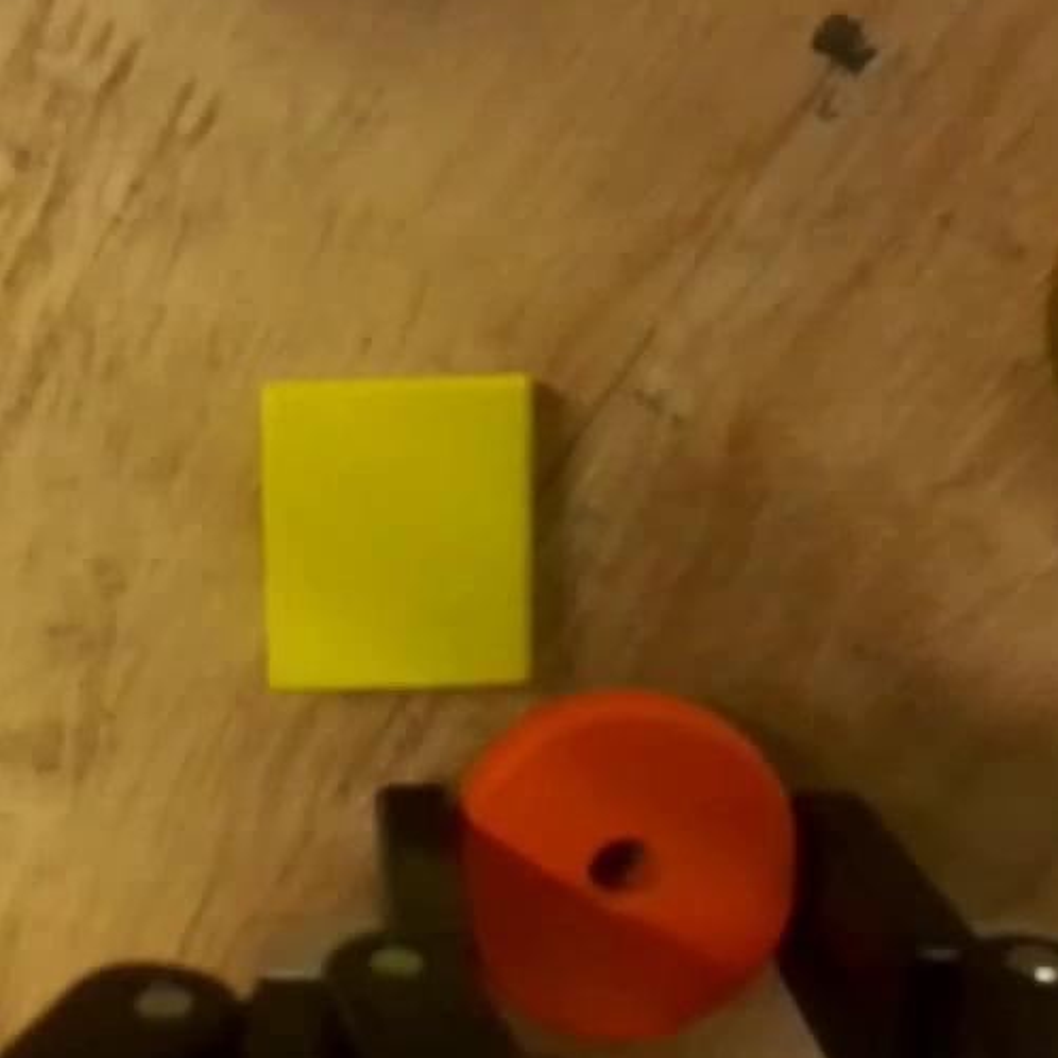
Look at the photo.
(1) Please tell me the depth of the yellow block @ (400, 532) as seen from the camera.
Solution: ~0.159 m
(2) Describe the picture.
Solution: A dark gripper holds a round orange-red object with a hole in it, next to a yellow rectangular block on a wooden surface.
(3) For the yellow block @ (400, 532), is its width over 0.04 m?
Solution: No
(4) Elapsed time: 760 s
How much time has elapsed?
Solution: 760 seconds have elapsed.
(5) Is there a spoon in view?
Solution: No, there isn't.
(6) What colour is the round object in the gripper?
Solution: The round object is orange-red.
